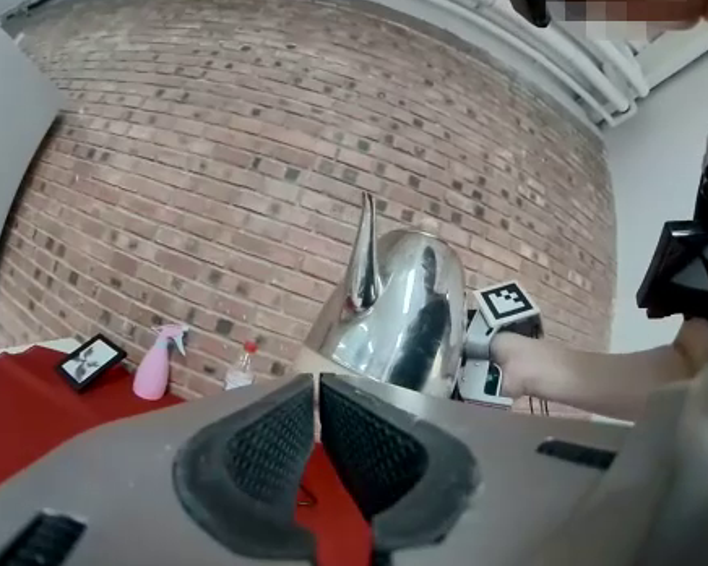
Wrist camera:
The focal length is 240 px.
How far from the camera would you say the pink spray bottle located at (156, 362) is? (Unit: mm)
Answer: approximately 474 millimeters
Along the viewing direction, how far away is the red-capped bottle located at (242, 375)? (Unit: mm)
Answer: approximately 535 millimeters
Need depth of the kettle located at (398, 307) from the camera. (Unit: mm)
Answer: approximately 212 millimeters
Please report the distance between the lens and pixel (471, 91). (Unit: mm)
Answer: approximately 830 millimeters
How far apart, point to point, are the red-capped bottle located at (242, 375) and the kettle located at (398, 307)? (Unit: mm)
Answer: approximately 485 millimeters
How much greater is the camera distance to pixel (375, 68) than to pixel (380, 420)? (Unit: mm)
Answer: approximately 650 millimeters
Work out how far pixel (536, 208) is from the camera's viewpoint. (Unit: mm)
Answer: approximately 862 millimeters
